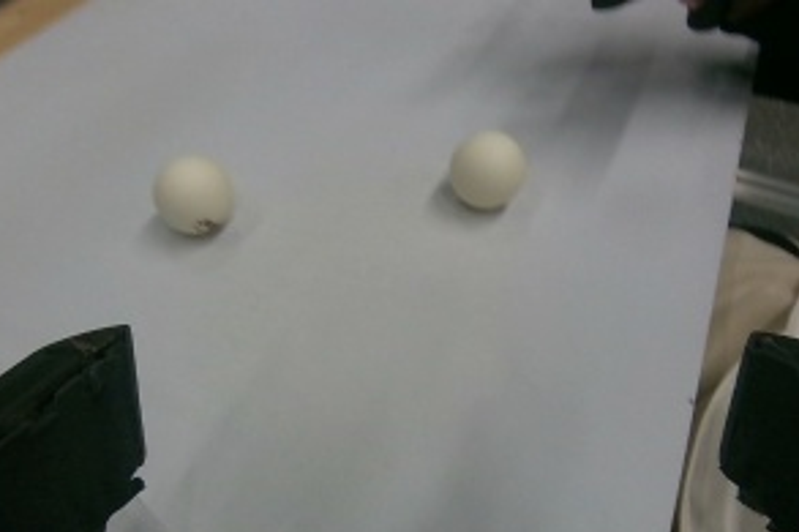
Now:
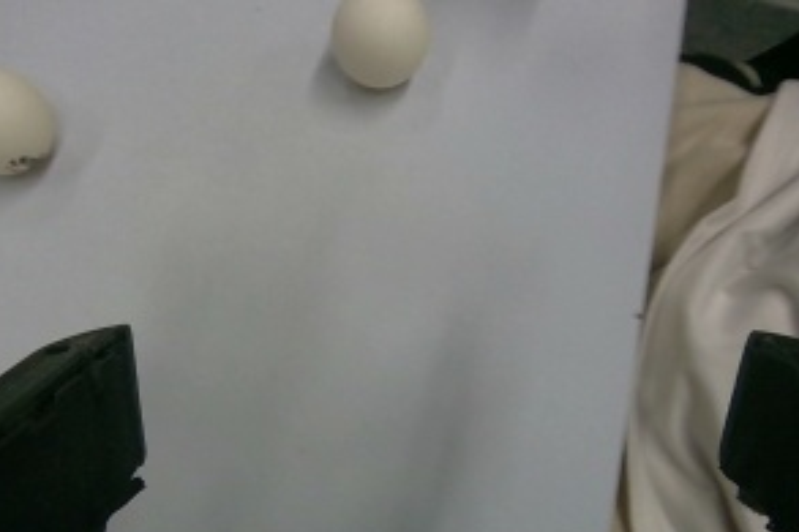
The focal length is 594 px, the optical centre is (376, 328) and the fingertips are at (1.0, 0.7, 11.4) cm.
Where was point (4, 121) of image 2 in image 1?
[199, 195]
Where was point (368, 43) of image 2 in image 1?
[476, 170]
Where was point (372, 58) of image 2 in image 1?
[478, 182]
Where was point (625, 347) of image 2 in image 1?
[679, 431]
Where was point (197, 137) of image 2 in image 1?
[335, 227]
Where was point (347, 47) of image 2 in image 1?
[460, 173]
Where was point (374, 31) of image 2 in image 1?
[483, 161]
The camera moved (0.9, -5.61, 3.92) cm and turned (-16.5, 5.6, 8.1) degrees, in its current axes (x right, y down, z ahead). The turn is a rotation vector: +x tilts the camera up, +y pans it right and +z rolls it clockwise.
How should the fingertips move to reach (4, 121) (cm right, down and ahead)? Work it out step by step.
Match in image 1: (199, 195)
Lens distortion: small
With the camera's turn undone = (199, 195) rotated by (16.5, -5.6, -8.1) degrees = (76, 25)
Disparity in y = 25 - 121 = -96 px
Pixels from centre = 25 - 328 = -303 px
Depth = (focal length · move down - pixels from centre · move ahead) / disparity = (594 · (-5.61) - (-303) · 3.92) / (-96) = (-3332.34 - (-1187.76)) / (-96) = -2144.58 / (-96) = 22.3 cm
Right of the camera ≈ -14.1 cm
Down from the camera ≈ -7.9 cm
From the fingertips = (right, down, depth) - fingertips = (-14.1, -7.9, 22.3) - (1.0, 0.7, 11.4) = (-15.1, -8.6, 10.9) cm
Between the fingers? no
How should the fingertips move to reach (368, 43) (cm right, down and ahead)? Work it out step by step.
Match in image 1: (476, 170)
Lens distortion: small
With the camera's turn undone = (476, 170) rotated by (16.5, -5.6, -8.1) degrees = (387, -42)
Disparity in y = -42 - 43 = -85 px
Pixels from centre = -42 - 328 = -370 px
Depth = (focal length · move down - pixels from centre · move ahead) / disparity = (594 · (-5.61) - (-370) · 3.92) / (-85) = (-3332.34 - (-1450.4)) / (-85) = -1881.94 / (-85) = 22.1 cm
Right of the camera = (x - centre x) · depth / focal length = (368 - 376) · 22.1 / 594 = -0.3 cm
Down from the camera = (y - centre y) · depth / focal length = (43 - 328) · 22.1 / 594 = -10.6 cm
From the fingertips = (right, down, depth) - fingertips = (-0.3, -10.6, 22.1) - (1.0, 0.7, 11.4) = (-1.3, -11.3, 10.7) cm
Between the fingers? no
